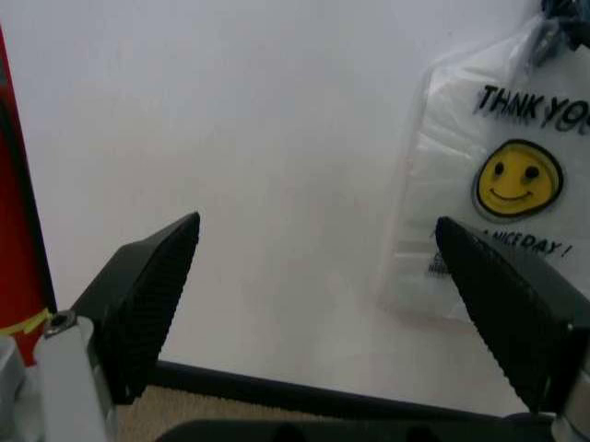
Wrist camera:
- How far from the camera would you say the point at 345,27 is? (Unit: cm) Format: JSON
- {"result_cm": 41.7}
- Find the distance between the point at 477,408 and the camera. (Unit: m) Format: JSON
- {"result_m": 0.578}
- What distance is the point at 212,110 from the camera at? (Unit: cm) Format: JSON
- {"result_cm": 46.6}
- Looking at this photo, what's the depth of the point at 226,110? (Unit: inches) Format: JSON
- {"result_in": 18.3}
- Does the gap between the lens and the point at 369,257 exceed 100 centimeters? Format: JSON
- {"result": false}
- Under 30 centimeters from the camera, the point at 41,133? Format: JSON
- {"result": false}
